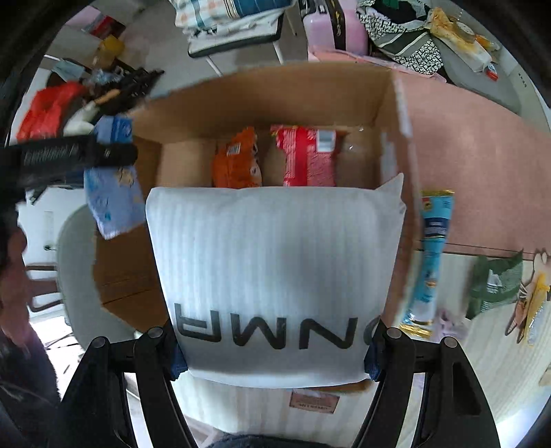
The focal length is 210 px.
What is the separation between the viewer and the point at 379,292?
2.71 inches

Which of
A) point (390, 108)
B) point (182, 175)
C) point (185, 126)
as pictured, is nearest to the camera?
point (390, 108)

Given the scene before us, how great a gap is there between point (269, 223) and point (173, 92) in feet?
0.61

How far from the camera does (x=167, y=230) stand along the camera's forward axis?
7.3cm

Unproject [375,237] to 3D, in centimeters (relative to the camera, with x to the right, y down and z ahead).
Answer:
(3.5, 0.1, 6.7)

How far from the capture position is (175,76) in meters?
1.09

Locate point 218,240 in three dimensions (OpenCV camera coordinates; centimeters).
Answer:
(-1.9, 0.2, 7.1)

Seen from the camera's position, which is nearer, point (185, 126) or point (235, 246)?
point (235, 246)

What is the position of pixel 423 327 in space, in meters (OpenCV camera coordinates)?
(0.184, 0.114, 0.193)

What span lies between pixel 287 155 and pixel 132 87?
5.152 feet

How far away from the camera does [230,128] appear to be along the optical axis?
23.8cm

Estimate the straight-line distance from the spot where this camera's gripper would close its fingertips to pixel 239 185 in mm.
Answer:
121

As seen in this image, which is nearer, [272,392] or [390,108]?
[390,108]

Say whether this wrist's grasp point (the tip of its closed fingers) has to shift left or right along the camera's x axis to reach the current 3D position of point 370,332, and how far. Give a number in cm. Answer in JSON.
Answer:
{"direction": "right", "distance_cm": 3.7}

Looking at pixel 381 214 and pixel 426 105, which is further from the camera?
pixel 426 105

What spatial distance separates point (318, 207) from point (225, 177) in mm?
160

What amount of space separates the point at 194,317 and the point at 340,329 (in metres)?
0.06

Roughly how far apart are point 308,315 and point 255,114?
21.3cm

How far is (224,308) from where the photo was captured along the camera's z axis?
0.07m

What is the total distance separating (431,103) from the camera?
6.90 inches

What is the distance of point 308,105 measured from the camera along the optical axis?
0.18m

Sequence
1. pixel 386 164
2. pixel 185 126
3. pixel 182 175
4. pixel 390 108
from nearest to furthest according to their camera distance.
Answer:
1. pixel 390 108
2. pixel 386 164
3. pixel 185 126
4. pixel 182 175

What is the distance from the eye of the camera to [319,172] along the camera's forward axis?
0.603ft

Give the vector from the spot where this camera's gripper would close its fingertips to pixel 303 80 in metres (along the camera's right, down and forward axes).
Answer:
(0.025, -0.165, 0.015)

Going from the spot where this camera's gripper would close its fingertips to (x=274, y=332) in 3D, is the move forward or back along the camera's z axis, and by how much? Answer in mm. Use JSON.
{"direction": "back", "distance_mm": 57}

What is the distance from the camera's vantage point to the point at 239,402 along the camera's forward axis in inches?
10.63

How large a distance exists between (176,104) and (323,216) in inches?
8.27
